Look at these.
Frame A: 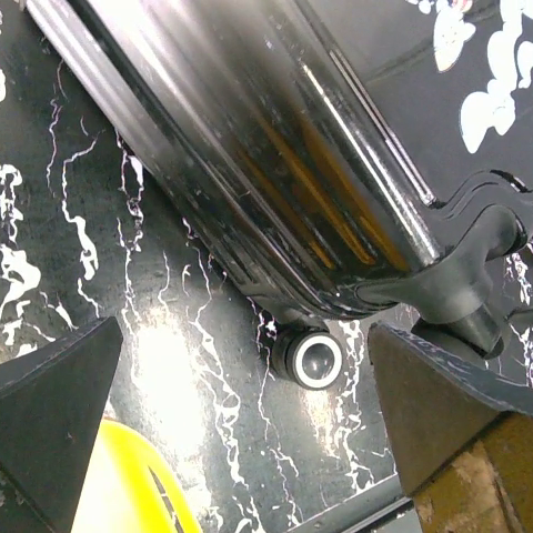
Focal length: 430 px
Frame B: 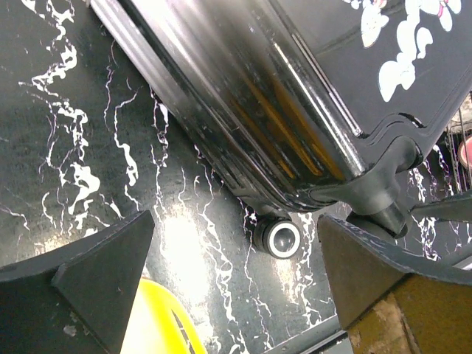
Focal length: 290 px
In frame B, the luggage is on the right.
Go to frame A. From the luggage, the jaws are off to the left as seen in the photo.
